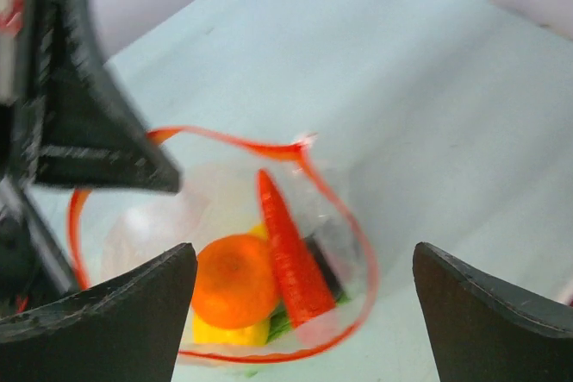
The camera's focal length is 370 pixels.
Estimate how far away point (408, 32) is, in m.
0.56
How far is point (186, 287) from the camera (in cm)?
13.8
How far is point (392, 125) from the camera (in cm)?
49.3
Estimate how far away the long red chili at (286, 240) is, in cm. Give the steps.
True size: about 12.4 cm
Edge pixels: (261, 169), (314, 316)
Size in pixels = sqrt((314 - 261)^2 + (316 - 169)^2) = 156 px
Depth = focal length * true size / size in pixels = 370 * 12.4 / 156 = 29.4 cm
